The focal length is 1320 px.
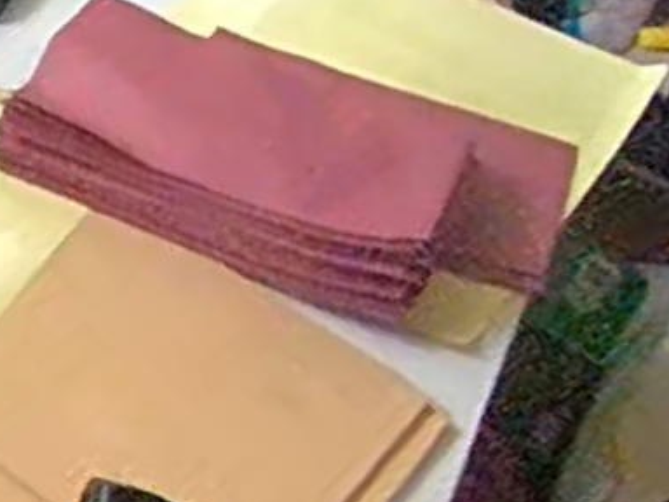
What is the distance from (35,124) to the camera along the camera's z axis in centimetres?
53.0

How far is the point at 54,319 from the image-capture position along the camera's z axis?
1.636ft

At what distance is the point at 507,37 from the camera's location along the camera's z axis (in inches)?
26.62

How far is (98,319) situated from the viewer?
0.50 metres

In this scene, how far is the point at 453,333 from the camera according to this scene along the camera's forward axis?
20.56 inches

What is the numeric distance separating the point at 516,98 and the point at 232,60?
157 mm

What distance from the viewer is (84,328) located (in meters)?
0.50

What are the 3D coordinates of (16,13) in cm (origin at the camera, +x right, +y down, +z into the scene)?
(-15.5, -11.6, 63.1)

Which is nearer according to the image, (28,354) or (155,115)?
(28,354)

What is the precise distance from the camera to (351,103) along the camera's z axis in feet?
1.94

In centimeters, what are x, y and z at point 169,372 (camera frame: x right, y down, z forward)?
(-6.1, 4.5, 49.3)

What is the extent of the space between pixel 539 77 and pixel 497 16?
0.149ft

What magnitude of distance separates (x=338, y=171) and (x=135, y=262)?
0.09 meters

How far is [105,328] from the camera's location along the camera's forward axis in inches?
19.67

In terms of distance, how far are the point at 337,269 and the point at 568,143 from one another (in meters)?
0.16

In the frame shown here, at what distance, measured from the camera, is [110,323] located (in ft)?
1.64

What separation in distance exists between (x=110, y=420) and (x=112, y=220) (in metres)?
0.09

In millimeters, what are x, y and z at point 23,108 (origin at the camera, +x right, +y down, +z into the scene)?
(-127, -58, 531)

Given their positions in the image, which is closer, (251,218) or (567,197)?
(251,218)

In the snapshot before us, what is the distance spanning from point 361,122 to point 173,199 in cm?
10.2
